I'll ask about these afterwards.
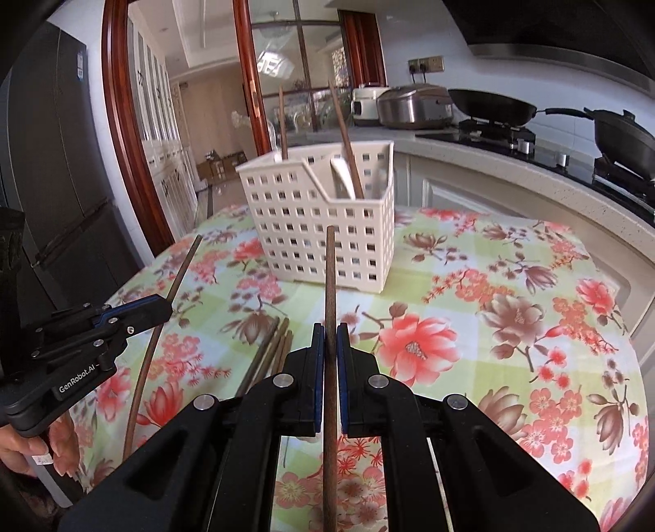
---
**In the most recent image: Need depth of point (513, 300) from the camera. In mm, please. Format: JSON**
{"result_mm": 226}

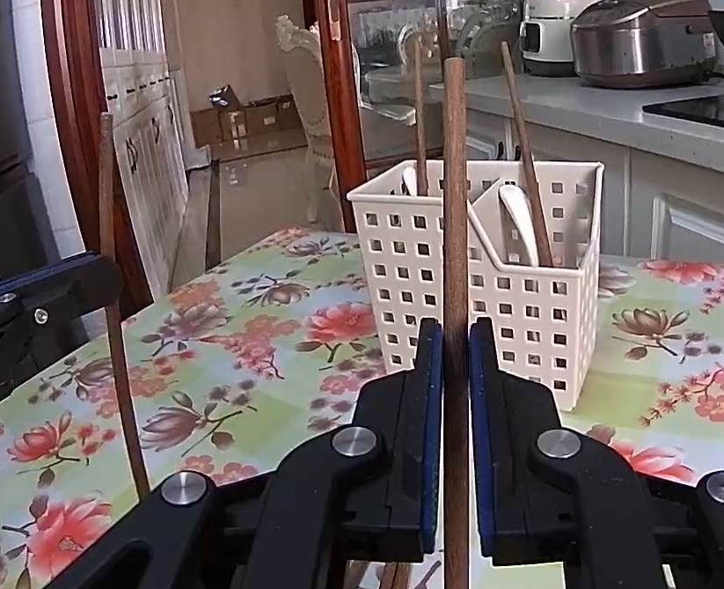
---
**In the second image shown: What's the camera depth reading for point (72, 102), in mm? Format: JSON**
{"result_mm": 1233}

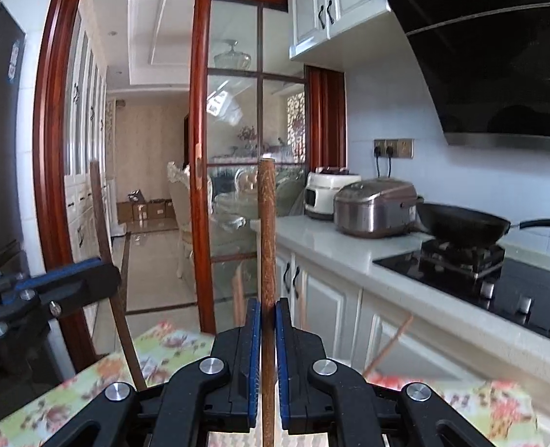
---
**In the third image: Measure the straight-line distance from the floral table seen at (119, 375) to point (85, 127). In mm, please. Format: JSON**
{"result_mm": 2286}

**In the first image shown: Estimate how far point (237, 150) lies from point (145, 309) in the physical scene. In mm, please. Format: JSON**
{"result_mm": 6094}

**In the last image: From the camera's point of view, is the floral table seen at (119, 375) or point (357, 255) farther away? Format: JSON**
{"result": "point (357, 255)"}

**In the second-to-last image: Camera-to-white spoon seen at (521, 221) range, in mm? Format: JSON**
{"result_mm": 344}

